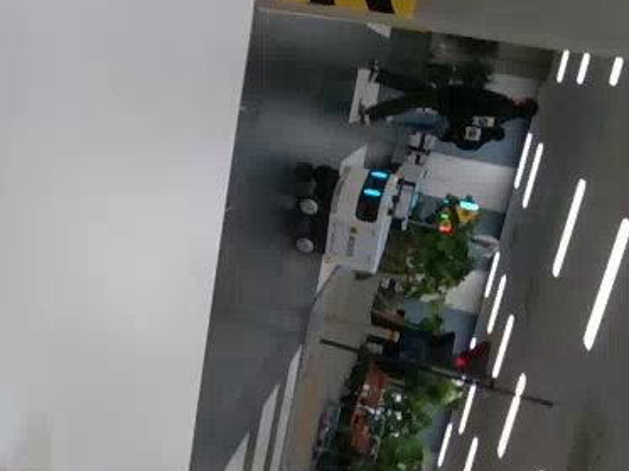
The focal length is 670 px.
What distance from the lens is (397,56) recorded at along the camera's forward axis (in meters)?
9.518

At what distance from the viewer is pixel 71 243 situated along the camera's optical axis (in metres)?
0.364

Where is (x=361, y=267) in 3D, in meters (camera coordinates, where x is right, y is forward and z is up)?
(0.358, 5.272, -0.254)

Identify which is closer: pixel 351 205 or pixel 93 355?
pixel 93 355

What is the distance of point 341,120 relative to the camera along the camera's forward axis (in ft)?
20.656

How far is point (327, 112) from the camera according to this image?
5528 millimetres

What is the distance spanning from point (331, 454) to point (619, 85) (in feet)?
19.260

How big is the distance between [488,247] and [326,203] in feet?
22.300

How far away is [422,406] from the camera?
1013.0 cm

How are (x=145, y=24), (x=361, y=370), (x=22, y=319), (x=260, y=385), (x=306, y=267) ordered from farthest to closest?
1. (x=361, y=370)
2. (x=306, y=267)
3. (x=260, y=385)
4. (x=145, y=24)
5. (x=22, y=319)

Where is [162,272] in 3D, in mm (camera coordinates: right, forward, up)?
(-119, 511, -29)

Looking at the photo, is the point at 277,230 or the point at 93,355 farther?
the point at 277,230

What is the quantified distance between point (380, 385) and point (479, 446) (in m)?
2.033

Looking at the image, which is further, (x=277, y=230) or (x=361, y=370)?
(x=361, y=370)

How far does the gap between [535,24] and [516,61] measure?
1043.0 centimetres

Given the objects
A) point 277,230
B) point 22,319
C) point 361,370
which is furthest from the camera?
point 361,370

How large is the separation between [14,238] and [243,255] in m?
3.627

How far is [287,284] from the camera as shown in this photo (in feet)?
17.812

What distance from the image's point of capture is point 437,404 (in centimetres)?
1009.8

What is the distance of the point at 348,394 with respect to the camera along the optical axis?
392.58 inches

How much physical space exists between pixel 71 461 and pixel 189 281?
198 mm

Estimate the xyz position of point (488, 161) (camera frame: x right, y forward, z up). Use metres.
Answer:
(2.837, 11.326, 1.222)

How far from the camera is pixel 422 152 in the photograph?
455.78 inches
